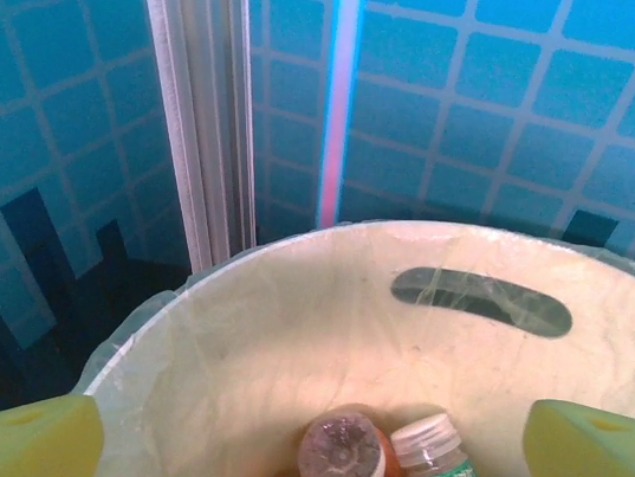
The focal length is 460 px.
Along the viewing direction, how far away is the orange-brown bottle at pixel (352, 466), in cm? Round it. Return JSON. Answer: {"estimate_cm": 27}
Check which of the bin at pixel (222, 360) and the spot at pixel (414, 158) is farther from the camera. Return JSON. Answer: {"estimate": "spot at pixel (414, 158)"}
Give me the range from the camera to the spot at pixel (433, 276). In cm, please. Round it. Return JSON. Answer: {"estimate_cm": 24}
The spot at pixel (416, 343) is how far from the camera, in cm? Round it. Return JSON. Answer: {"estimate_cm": 27}
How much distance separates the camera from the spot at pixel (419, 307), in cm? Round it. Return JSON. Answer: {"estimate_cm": 25}
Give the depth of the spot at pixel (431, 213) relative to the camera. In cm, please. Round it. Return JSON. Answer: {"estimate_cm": 28}
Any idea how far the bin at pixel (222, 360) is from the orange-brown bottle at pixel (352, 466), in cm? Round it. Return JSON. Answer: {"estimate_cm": 12}
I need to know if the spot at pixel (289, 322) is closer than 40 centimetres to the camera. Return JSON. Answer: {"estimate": true}
